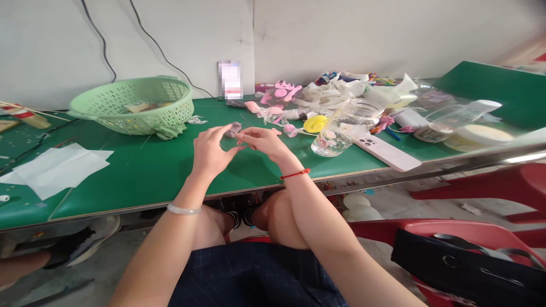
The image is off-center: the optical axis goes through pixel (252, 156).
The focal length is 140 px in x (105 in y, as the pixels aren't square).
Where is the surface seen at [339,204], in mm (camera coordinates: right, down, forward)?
(632, 469, 988)

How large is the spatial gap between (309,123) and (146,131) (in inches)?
18.16

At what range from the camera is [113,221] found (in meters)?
0.65

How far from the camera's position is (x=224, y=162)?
0.27 meters

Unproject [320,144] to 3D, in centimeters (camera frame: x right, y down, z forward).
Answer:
(16.2, -3.7, 32.9)

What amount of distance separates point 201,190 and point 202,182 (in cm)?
2.0

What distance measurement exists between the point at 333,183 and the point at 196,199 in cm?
113.8

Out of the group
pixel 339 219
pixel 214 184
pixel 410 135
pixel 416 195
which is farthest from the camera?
pixel 416 195

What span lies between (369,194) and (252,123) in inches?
45.57

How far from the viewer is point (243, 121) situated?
46.2 centimetres

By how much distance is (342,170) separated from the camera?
1.091 feet

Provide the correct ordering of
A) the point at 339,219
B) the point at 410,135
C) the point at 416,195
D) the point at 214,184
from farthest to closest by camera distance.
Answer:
the point at 416,195, the point at 410,135, the point at 214,184, the point at 339,219

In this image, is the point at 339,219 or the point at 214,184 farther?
the point at 214,184

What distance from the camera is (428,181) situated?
112.8 cm

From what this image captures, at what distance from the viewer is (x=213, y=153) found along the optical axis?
252 millimetres

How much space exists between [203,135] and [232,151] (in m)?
0.07

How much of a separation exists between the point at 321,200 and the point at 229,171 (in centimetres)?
20.0

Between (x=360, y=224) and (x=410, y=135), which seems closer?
(x=410, y=135)

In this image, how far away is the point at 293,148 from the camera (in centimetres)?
37.9

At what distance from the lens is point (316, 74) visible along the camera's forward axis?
67.4cm

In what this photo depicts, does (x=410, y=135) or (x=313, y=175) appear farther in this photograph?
(x=410, y=135)

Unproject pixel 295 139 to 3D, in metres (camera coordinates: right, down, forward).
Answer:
(0.126, -0.064, 0.407)

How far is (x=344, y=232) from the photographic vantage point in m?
0.20
